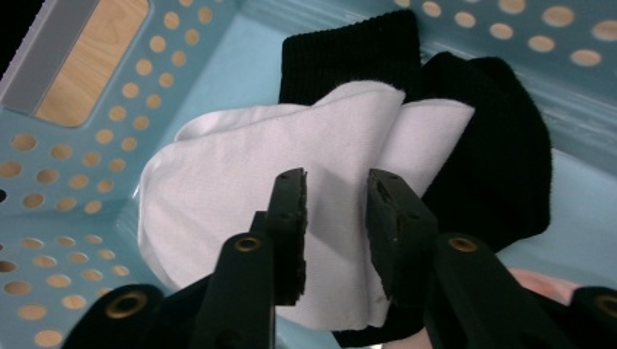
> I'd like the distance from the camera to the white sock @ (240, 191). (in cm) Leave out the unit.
13.8
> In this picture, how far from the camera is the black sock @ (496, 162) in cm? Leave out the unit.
11.4
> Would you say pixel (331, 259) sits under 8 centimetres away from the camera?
nope
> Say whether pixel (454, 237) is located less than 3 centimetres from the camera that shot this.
nope
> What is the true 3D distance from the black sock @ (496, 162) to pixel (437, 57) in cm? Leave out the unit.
5.0
